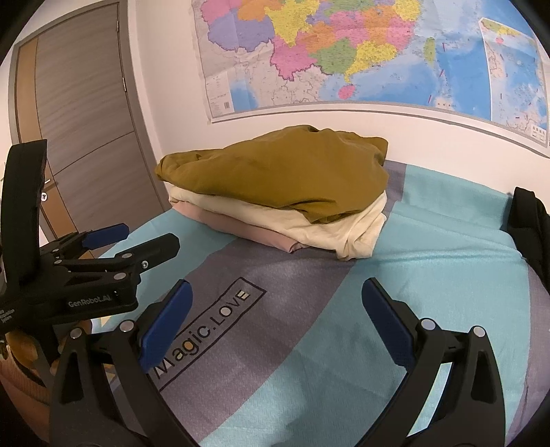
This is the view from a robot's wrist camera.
Estimate the camera's range to the spot at pixel [439, 192]. Give it in cm. Answer in a sentence. -> The range from the camera to the spot at pixel [439, 192] is 25.8 cm.
From the camera's point of view, is the spot at pixel [285, 205] more than 17 cm away? -> yes
Can you tell me whether the spot at pixel [135, 114] or the spot at pixel [300, 248] is closer to the camera? Answer in a sentence. -> Of the spot at pixel [135, 114] and the spot at pixel [300, 248], the shallower in depth is the spot at pixel [300, 248].
In this picture, how far from the camera is the spot at pixel [185, 262]? Give it in cm. Answer in a sentence. -> The spot at pixel [185, 262] appears at a camera distance of 29.0 cm.
The spot at pixel [441, 181] closer than the spot at pixel [420, 328]? -> no
Say how far the spot at pixel [300, 248] is from the spot at pixel [185, 262]. Give it in cm. Answer in a sentence. -> The distance of the spot at pixel [300, 248] from the spot at pixel [185, 262] is about 17.2 cm.
The spot at pixel [439, 192] and the spot at pixel [135, 114]: distance? Give it in cm. Answer in a sentence. -> A straight line from the spot at pixel [439, 192] to the spot at pixel [135, 114] would be 139.1 cm long.
